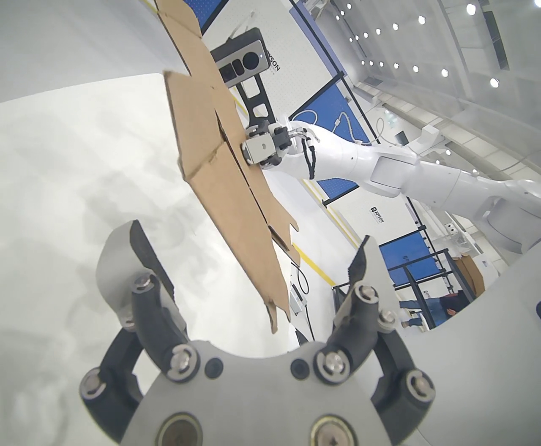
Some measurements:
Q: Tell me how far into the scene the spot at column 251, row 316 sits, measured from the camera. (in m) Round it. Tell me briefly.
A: The estimated depth of the spot at column 251, row 316 from the camera is 0.4 meters.
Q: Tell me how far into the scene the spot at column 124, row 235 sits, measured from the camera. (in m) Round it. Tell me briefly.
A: The estimated depth of the spot at column 124, row 235 from the camera is 0.1 meters.
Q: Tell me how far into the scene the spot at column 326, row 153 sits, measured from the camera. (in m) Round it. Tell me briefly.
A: The estimated depth of the spot at column 326, row 153 from the camera is 0.3 meters.
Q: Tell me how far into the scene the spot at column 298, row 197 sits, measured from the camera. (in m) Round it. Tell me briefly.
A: The estimated depth of the spot at column 298, row 197 from the camera is 2.8 meters.
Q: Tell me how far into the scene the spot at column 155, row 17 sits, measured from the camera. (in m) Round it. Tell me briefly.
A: The estimated depth of the spot at column 155, row 17 from the camera is 2.0 meters.
